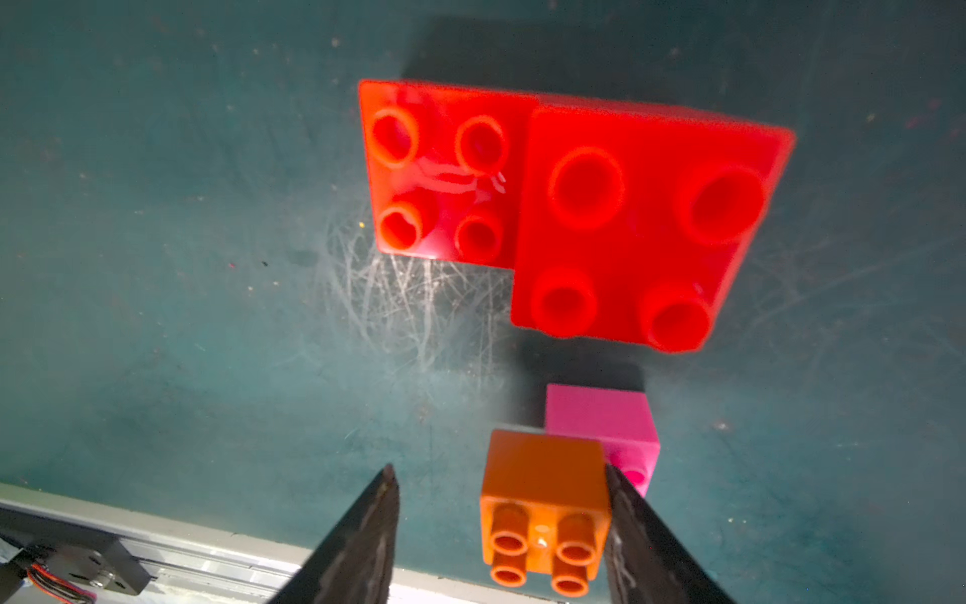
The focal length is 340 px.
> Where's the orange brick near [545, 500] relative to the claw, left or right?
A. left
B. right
B
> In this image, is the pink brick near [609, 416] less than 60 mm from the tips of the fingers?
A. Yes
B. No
A
